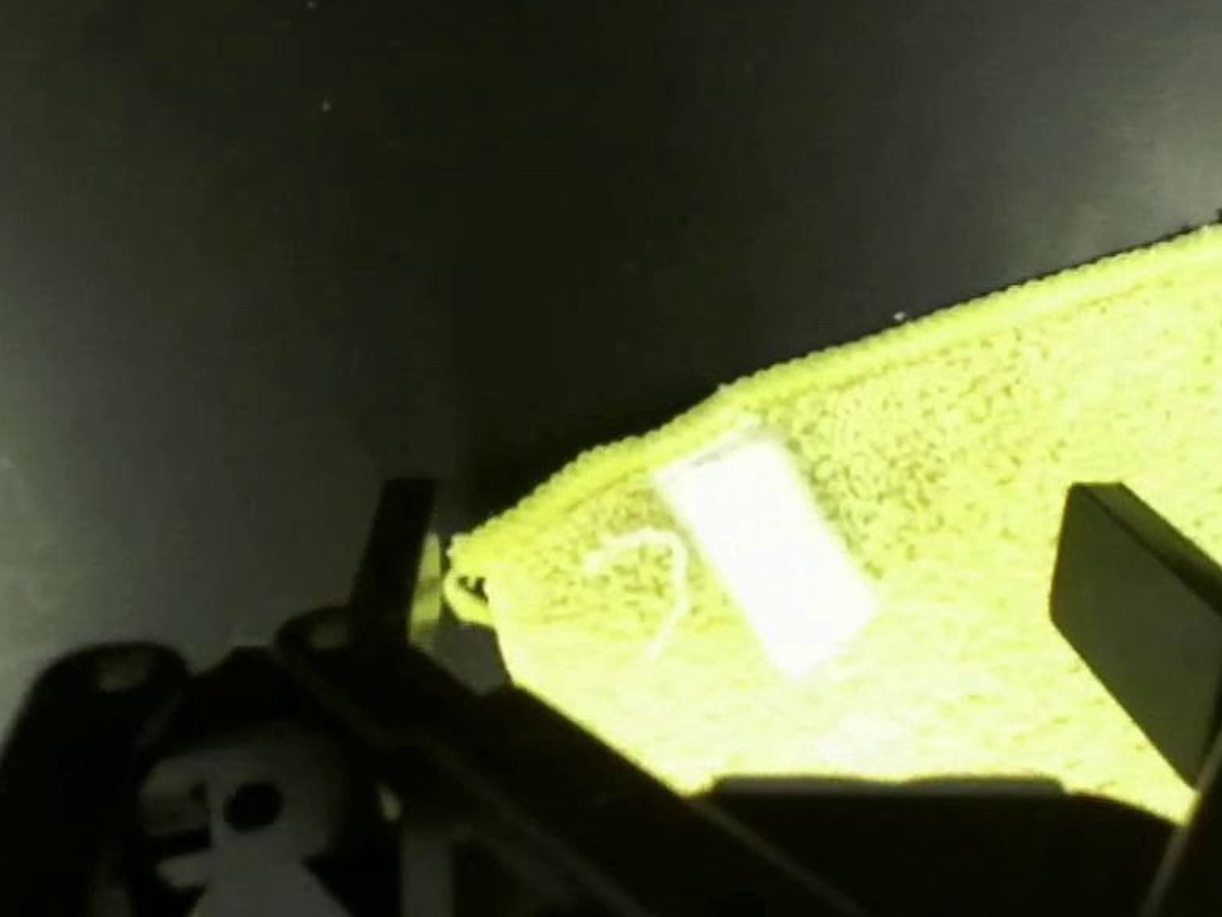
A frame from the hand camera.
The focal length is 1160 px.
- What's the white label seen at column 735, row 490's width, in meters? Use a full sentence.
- Side to side, the width of the white label seen at column 735, row 490 is about 0.019m.
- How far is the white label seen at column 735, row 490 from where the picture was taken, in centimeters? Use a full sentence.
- The white label seen at column 735, row 490 is at a depth of 17.8cm.
